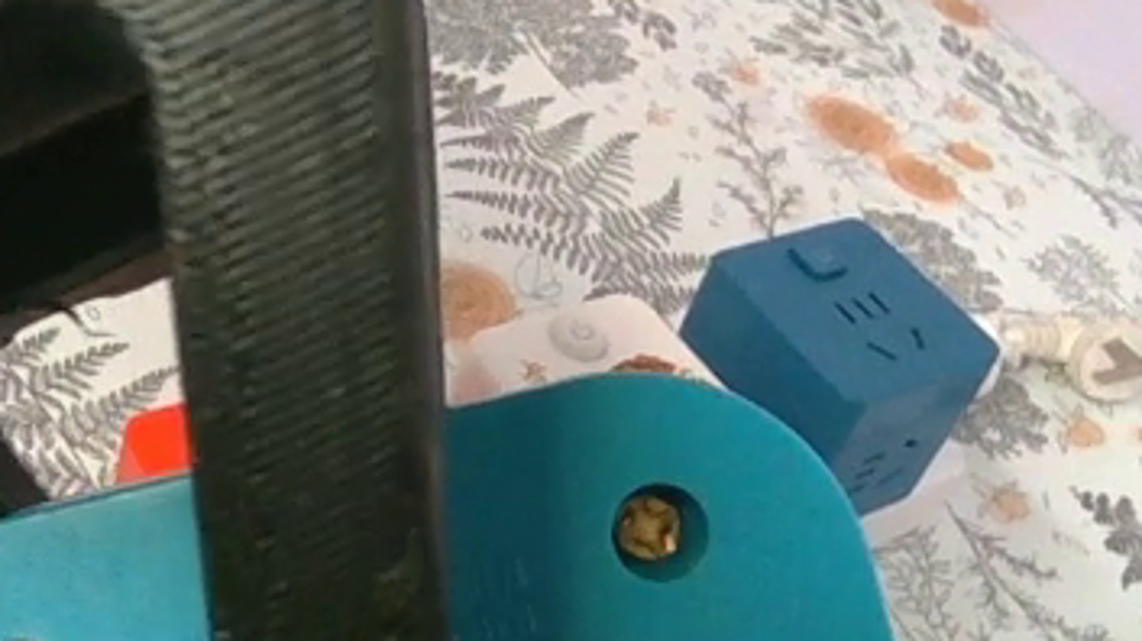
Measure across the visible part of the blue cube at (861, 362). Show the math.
Real span ≈ 7.5 cm
Edges: (739, 246), (943, 440)
Span in the image = √((943 - 739)² + (440 - 246)²) = 282 px
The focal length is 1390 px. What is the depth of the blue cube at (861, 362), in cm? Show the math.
Distance from the camera = focal length · real span / span in the image = 1390 · 7.5 / 282 = 37.0 cm
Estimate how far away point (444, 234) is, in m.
0.496
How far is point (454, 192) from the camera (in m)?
0.514
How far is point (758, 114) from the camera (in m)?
0.601
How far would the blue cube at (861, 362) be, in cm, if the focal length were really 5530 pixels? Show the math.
Distance from the camera = focal length · real span / span in the image = 5530 · 7.5 / 282 = 147.1 cm
